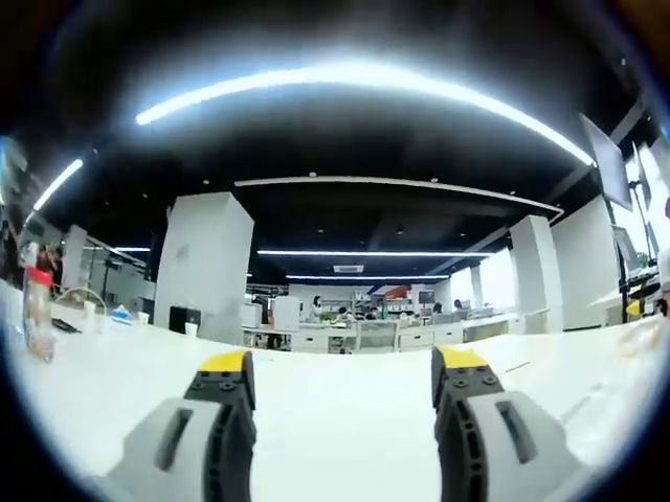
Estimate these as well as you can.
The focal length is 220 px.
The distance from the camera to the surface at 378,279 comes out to 5.2 m.
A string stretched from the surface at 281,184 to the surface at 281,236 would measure 1.7 m.
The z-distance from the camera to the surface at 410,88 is 1.6 m.
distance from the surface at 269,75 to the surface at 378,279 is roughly 4.7 m
